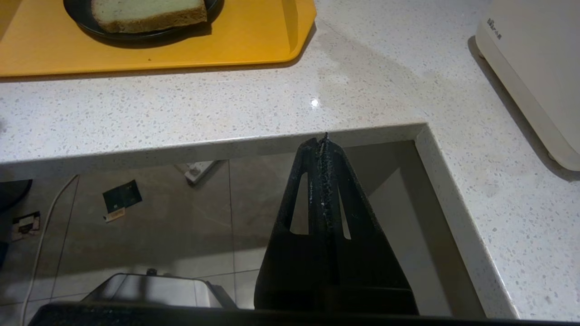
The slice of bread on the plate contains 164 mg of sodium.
Q1. Please compute the straight-line distance between the white appliance at pixel (535, 67) and point (374, 177). Use cm.
A1. 30.8 centimetres

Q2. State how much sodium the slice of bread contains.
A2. The slice of bread contains 164 mg of sodium.

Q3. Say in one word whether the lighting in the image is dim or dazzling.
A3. Dim

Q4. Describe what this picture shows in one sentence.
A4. A black gripper points toward a speckled white countertop holding a slice of bread on a dark plate on a yellow tray, with a white object to the right and a tiled floor below.

